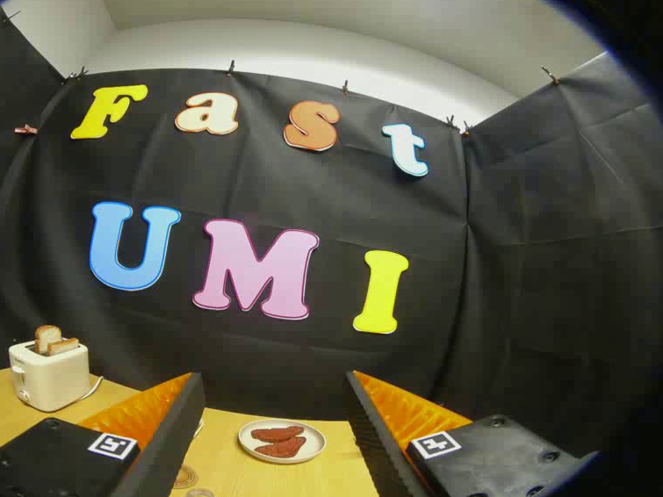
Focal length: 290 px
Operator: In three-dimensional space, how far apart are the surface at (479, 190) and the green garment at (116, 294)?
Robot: This image doesn't seem to have a green garment in it.
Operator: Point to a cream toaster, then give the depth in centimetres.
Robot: (49, 375), 31.3 cm
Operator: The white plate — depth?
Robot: The white plate is at a depth of 49.2 cm.
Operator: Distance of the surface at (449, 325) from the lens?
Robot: The distance from the camera to the surface at (449, 325) comes out to 90.8 cm.
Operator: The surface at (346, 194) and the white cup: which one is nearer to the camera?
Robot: I don't see the white cup anywhere in the frame.
